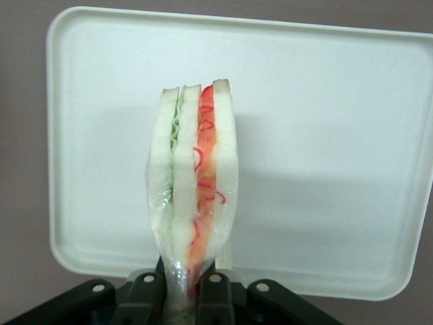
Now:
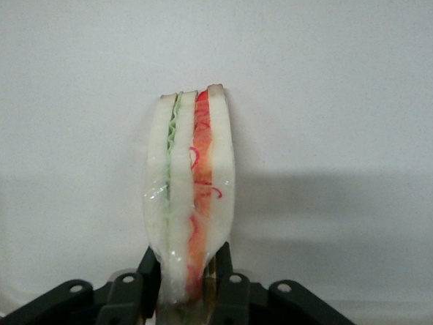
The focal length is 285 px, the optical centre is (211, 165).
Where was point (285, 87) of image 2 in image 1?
[297, 119]
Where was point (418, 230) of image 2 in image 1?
[378, 229]
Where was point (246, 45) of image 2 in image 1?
[272, 86]
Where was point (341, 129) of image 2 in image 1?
[333, 153]
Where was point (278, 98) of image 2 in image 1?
[290, 126]
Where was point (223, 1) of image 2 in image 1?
[259, 52]
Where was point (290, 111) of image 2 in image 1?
[298, 137]
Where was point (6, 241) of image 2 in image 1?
[73, 212]
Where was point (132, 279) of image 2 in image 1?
on the gripper
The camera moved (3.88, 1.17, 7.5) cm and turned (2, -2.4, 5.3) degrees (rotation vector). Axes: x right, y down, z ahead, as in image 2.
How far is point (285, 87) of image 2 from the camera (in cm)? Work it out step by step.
Same point in image 1: (297, 119)
Lens distortion: small
Corrected for the turn = (297, 119) rotated by (-2, 2.4, -5.3) degrees = (305, 120)
Disparity in y = 120 − 87 = 33 px
Pixels from centre = 120 − 165 = -45 px
Depth = (focal length × move down − pixels from centre × move ahead) ÷ disparity = (285 × 1.17 − (-45) × 7.5) ÷ 33 = (333.45 − (-337.5)) ÷ 33 = 670.95 ÷ 33 = 20.3 cm
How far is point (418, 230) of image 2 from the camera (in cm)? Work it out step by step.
Same point in image 1: (378, 229)
Lens distortion: small
Corrected for the turn = (378, 229) rotated by (-2, 2.4, -5.3) degrees = (402, 225)
Disparity in x = 402 − 418 = -16 px
Pixels from centre = 402 − 211 = 191 px
Depth = (focal length × move right − pixels from centre × move ahead) ÷ disparity = (285 × 3.88 − 191 × 7.5) ÷ (-16) = (1105.8 − 1432.5) ÷ (-16) = -326.7 ÷ (-16) = 20.4 cm
